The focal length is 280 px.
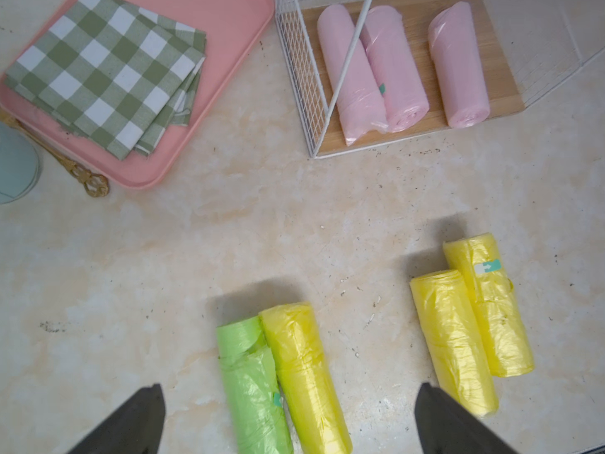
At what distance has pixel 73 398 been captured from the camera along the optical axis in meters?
0.26

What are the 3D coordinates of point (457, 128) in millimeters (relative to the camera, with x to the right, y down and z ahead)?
(189, -113, 365)

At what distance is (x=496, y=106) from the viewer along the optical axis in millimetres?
387

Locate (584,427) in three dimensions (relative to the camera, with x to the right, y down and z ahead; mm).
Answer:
(324, 216, 336)

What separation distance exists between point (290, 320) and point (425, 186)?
0.23 m

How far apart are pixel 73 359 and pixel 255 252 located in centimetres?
21.4

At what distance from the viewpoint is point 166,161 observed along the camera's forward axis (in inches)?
12.46

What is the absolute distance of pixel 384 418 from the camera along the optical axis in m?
0.30

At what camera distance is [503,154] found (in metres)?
0.39

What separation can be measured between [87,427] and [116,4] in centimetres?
44.8

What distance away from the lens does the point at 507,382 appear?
332 mm

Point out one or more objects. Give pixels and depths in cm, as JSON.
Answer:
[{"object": "gold fork", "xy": [25, 126], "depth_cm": 29.6}]

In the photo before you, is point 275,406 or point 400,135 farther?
point 400,135

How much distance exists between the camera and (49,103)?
0.976 ft

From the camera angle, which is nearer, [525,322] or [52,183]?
[52,183]

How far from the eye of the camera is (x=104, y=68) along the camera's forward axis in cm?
31.7

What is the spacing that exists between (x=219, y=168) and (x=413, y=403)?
1.089ft

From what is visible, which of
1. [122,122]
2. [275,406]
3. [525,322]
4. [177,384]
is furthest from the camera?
[525,322]
